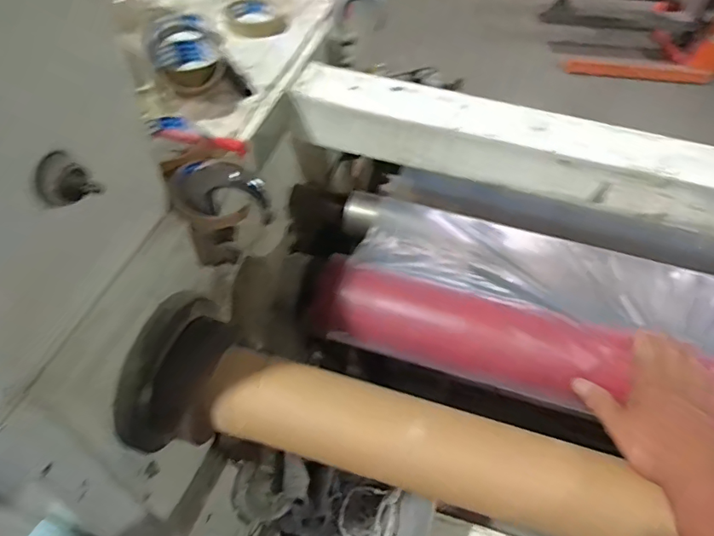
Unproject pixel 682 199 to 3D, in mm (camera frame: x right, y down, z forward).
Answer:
(390, -82, 589)

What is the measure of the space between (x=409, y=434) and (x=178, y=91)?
47.2 cm

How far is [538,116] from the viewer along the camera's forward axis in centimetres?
60.8

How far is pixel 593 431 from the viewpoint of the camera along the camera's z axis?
507 mm

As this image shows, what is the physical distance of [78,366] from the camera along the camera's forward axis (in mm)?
379

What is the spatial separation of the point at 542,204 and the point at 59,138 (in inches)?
48.97

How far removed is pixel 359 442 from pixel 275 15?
24.19 inches

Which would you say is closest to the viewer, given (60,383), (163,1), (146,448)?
(60,383)

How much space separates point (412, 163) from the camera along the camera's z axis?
0.643m

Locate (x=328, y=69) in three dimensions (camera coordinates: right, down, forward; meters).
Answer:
(-0.040, -0.275, 0.671)

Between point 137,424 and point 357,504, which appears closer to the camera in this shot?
point 137,424

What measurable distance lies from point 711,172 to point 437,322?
1.216 feet

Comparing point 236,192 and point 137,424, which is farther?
point 236,192

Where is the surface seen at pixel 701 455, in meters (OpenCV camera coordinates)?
(0.275, 0.149, 0.401)

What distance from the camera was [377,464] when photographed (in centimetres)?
43.0

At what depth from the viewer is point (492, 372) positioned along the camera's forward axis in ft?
1.725

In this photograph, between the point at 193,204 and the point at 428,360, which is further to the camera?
the point at 428,360

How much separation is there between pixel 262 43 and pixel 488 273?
44.7 centimetres

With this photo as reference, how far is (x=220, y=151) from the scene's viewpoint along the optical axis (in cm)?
51.7

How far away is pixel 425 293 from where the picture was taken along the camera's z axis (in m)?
0.528

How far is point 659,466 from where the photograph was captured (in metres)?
0.414

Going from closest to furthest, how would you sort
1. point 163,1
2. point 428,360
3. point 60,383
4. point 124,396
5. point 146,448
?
point 60,383, point 124,396, point 146,448, point 428,360, point 163,1

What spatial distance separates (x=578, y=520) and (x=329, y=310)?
303 mm
